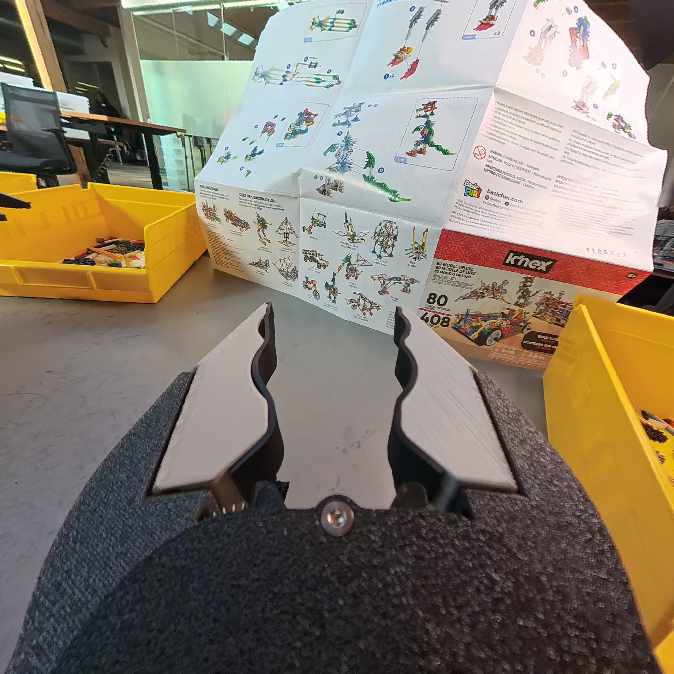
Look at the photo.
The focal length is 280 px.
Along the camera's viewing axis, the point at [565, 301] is 0.304 meters out.
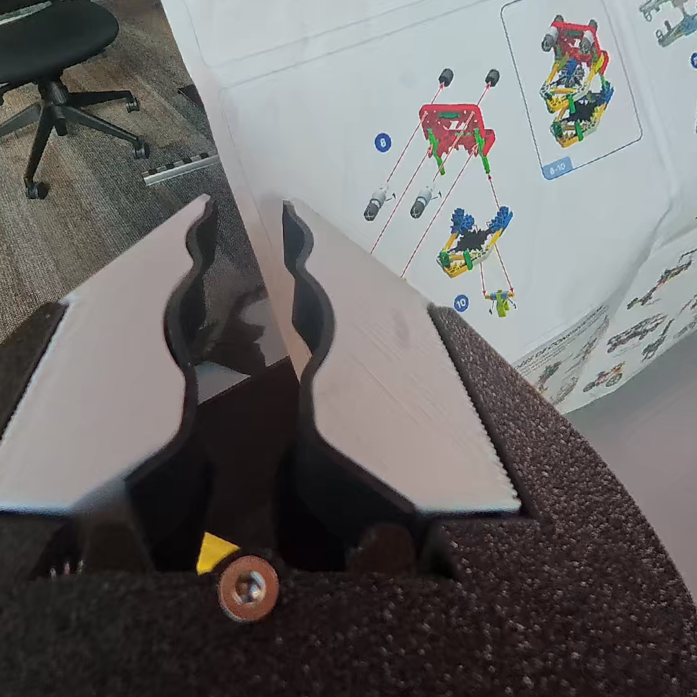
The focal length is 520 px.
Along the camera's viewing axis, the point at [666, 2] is 0.221 meters out.
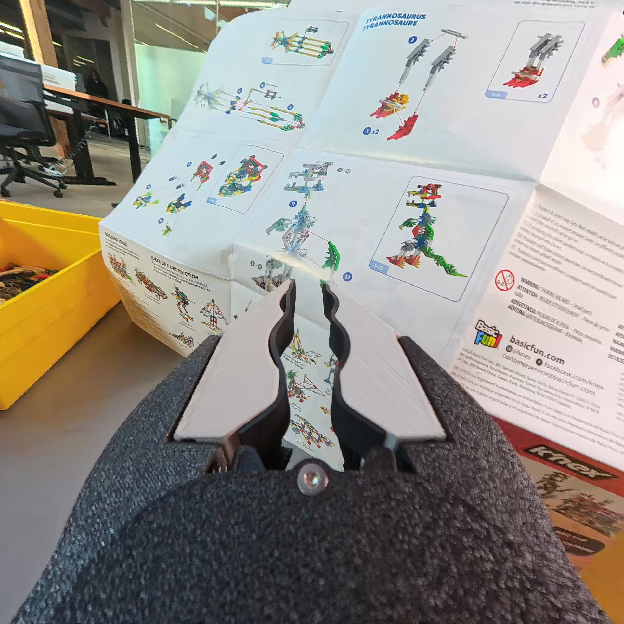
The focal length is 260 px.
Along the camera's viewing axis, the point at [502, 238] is 0.167 meters out.
